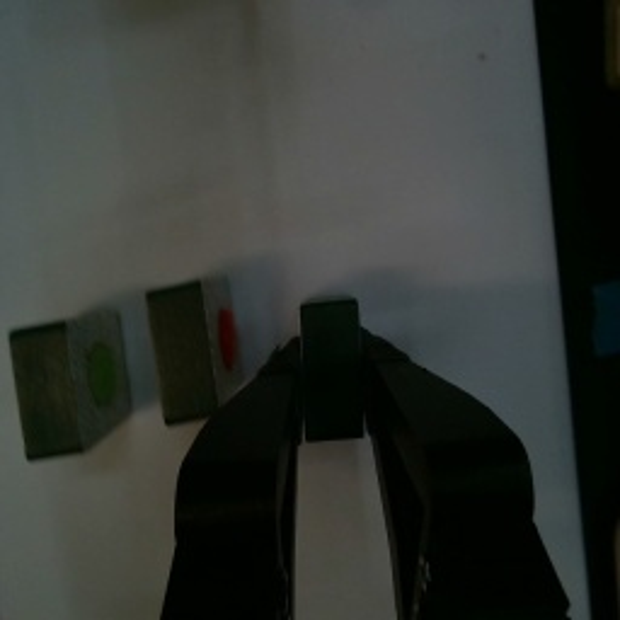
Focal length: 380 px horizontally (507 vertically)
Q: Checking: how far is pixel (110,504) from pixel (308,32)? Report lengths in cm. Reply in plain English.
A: The 3D distance between pixel (110,504) and pixel (308,32) comes to 18.1 centimeters.
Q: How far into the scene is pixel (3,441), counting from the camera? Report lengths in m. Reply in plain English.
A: Seen from the camera, pixel (3,441) lies at a depth of 0.173 meters.
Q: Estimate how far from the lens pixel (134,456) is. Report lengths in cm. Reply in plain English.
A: The camera is separated from pixel (134,456) by 17.2 centimeters.
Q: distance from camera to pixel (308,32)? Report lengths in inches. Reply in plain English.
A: From the viewpoint of this photo, pixel (308,32) is 6.2 inches away.
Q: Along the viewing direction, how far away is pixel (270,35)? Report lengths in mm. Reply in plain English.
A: From where the picture was taken, pixel (270,35) is about 157 millimeters away.
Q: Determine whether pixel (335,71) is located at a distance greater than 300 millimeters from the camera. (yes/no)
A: No.
